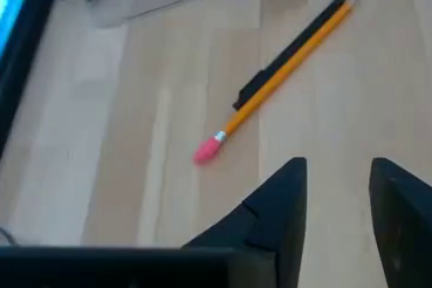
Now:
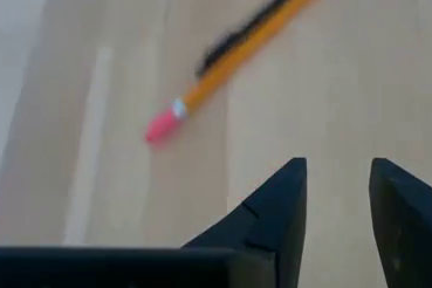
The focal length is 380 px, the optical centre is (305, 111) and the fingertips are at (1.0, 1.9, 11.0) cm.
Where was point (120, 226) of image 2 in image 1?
[177, 232]
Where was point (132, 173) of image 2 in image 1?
[186, 190]
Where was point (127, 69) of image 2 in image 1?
[181, 106]
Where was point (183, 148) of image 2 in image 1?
[224, 168]
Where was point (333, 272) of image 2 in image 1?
[340, 273]
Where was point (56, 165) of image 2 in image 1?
[131, 186]
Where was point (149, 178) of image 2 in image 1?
[198, 194]
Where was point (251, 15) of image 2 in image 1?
[275, 55]
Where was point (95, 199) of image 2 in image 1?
[159, 212]
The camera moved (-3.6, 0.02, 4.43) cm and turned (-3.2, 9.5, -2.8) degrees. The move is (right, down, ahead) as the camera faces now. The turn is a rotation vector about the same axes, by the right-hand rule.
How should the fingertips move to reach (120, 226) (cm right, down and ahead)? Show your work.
In image 1: (177, 232)
Lens distortion: small
Without the rotation = (177, 232) rotated by (3.2, -9.5, 2.8) degrees = (99, 209)
Parallax in x = 99 − 120 = -21 px
Pixels from centre = 99 − 305 = -206 px
Depth = (focal length × move right − pixels from centre × move ahead) ÷ parallax = (380 × (-3.6) − (-206) × 4.43) ÷ (-21) = (-1368 − (-912.58)) ÷ (-21) = -455.42 ÷ (-21) = 21.7 cm
Right of the camera = (x − centre x) × depth ÷ focal length = (120 − 305) × 21.7 ÷ 380 = -10.6 cm
Down from the camera = (y − centre y) × depth ÷ focal length = (226 − 111) × 21.7 ÷ 380 = 6.6 cm
From the fingertips = (right, down, depth) − fingertips = (-10.6, 6.6, 21.7) − (1.0, 1.9, 11.0) = (-11.6, 4.7, 10.7) cm
Between the fingers? no
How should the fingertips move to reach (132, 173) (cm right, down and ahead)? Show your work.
In image 1: (186, 190)
Lens distortion: small
Without the rotation = (186, 190) rotated by (3.2, -9.5, 2.8) degrees = (110, 165)
Parallax in x = 110 − 132 = -22 px
Pixels from centre = 110 − 305 = -195 px
Depth = (focal length × move right − pixels from centre × move ahead) ÷ parallax = (380 × (-3.6) − (-195) × 4.43) ÷ (-22) = (-1368 − (-863.85)) ÷ (-22) = -504.15 ÷ (-22) = 22.9 cm
Right of the camera = (x − centre x) × depth ÷ focal length = (132 − 305) × 22.9 ÷ 380 = -10.4 cm
Down from the camera = (y − centre y) × depth ÷ focal length = (173 − 111) × 22.9 ÷ 380 = 3.7 cm
From the fingertips = (right, down, depth) − fingertips = (-10.4, 3.7, 22.9) − (1.0, 1.9, 11.0) = (-11.4, 1.8, 11.9) cm
Between the fingers? no
